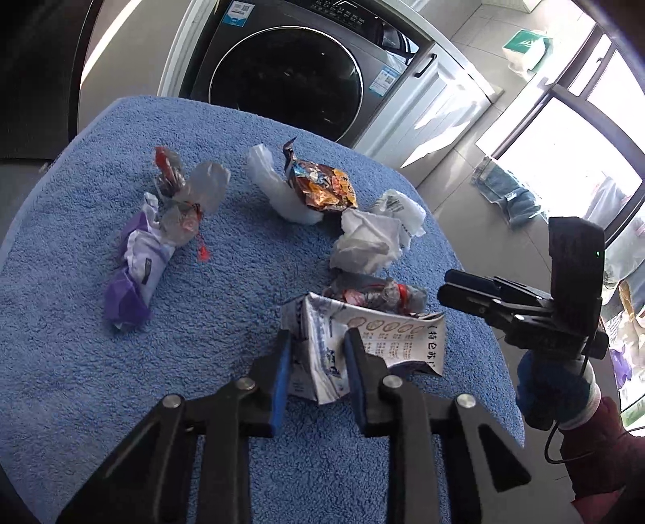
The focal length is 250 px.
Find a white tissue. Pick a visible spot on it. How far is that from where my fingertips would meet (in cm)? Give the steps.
Where the fingertips would meet: pixel (318, 336), depth: about 13.1 cm
White tissue: pixel (368, 246), depth: about 17.6 cm
Forward = object depth - fingertip depth = 17.6 - 13.1 = 4.5 cm
Right of the fingertips: about 3.6 cm
Down from the fingertips: about -5.3 cm
Distance = sqrt(forward^2 + right^2 + down^2) = sqrt(4.5^2 + 3.6^2 + (-5.3)^2) = 7.8 cm
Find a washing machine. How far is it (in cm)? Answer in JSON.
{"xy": [317, 66], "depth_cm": 54.1}
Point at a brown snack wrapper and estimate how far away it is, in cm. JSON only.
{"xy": [321, 186], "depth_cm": 21.8}
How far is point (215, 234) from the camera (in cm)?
17.2
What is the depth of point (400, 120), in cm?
77.6
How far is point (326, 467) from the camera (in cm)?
11.4
